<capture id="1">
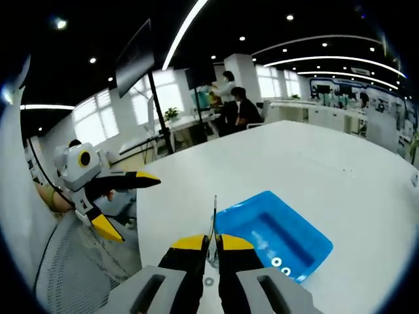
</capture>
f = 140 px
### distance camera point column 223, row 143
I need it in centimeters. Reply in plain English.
73 cm, roughly.

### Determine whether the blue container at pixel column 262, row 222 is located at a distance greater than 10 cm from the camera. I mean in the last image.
yes

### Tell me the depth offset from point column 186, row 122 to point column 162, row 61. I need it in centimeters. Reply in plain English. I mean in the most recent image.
Point column 162, row 61 is 93 cm farther back.

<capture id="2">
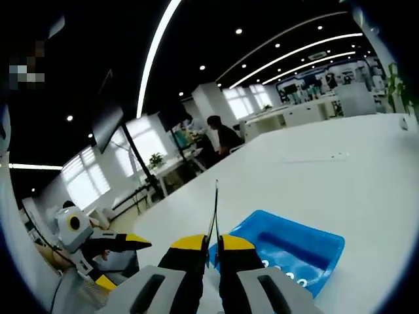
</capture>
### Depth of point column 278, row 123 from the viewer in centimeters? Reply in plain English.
About 326 cm.

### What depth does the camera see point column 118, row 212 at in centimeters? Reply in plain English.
The camera is 342 cm from point column 118, row 212.

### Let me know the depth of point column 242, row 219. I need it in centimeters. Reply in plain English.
The camera is 30 cm from point column 242, row 219.

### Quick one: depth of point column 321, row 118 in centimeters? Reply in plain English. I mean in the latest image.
That's 168 cm.

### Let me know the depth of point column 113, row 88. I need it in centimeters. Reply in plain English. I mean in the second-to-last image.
Roughly 286 cm.

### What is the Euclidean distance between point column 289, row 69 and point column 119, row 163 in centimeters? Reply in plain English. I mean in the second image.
Straight line: 691 cm.

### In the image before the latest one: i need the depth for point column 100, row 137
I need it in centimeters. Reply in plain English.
I'd estimate 318 cm.

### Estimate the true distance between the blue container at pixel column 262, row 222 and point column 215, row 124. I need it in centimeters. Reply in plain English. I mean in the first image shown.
About 225 cm apart.

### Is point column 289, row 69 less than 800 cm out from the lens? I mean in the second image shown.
yes

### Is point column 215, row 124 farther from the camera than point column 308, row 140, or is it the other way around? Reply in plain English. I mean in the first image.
I'd go with point column 215, row 124.

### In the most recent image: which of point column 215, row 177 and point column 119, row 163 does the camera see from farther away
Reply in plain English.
The farther one is point column 119, row 163.

